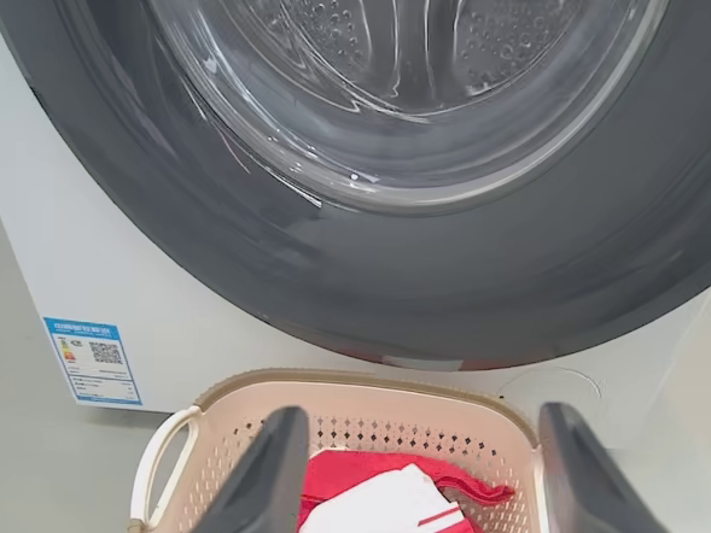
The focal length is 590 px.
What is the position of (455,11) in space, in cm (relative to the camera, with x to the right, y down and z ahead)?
(5.9, -14.5, 35.9)

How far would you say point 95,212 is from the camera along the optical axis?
43.4 cm

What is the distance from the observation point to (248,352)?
1.622 ft

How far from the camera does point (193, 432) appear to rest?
0.42m

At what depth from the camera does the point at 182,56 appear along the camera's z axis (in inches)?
14.37

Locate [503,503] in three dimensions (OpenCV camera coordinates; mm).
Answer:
(118, 188, 438)

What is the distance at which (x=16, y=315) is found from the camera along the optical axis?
26.42 inches

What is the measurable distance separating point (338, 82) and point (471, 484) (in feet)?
0.99

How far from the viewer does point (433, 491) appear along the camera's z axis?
1.289 ft

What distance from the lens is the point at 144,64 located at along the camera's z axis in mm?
351

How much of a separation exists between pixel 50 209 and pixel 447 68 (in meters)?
0.28

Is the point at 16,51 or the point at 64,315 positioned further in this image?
the point at 64,315

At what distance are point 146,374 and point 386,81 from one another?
317mm

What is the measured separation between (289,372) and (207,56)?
220 mm

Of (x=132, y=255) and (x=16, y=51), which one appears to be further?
(x=132, y=255)

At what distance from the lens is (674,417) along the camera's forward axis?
2.205 feet

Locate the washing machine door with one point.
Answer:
[559,259]
